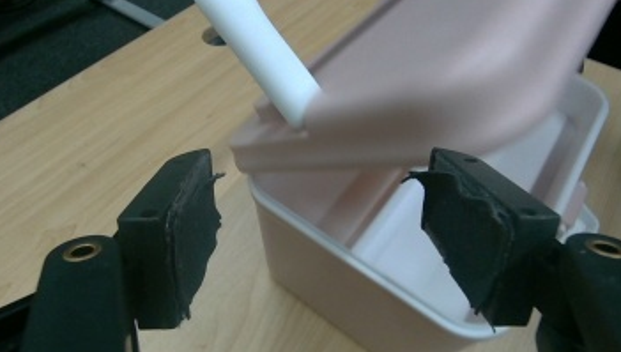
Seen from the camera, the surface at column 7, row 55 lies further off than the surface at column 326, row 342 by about 1.216 m.
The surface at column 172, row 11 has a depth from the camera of 1.731 m.
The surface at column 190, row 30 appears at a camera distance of 0.529 m.
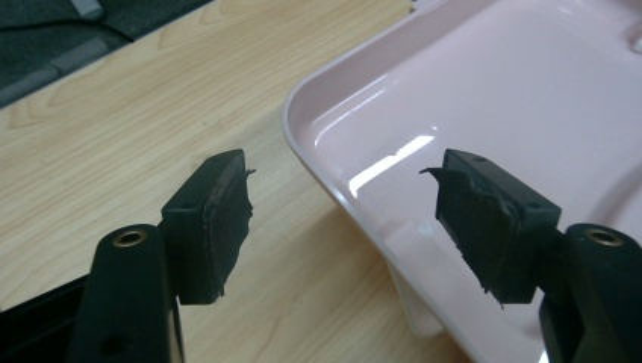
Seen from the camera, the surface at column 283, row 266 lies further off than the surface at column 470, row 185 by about 0.127 m.
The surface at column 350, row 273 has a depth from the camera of 0.220 m.
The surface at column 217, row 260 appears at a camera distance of 0.082 m.
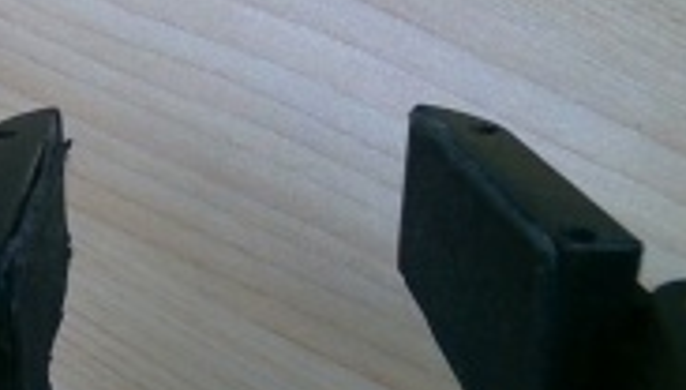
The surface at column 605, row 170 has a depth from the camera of 0.193 m.
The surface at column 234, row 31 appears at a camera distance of 0.182 m.
